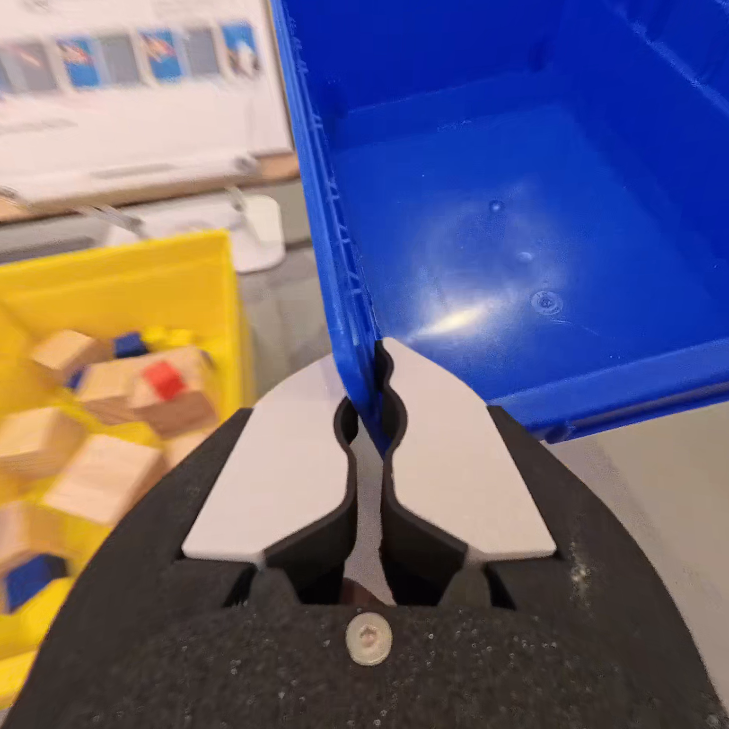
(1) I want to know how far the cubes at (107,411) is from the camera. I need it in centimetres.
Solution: Around 32.0cm.
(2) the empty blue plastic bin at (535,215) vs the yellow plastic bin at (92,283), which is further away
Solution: The yellow plastic bin is the more distant one.
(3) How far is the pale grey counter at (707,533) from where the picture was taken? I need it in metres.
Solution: Roughly 0.251m from the viewpoint.
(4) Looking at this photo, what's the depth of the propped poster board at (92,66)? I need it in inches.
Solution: Depth: 12.9in.
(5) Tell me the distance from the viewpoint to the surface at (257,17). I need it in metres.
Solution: The camera is 0.334m from the surface at (257,17).
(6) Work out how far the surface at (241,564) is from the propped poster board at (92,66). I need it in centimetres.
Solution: 43.3cm or so.
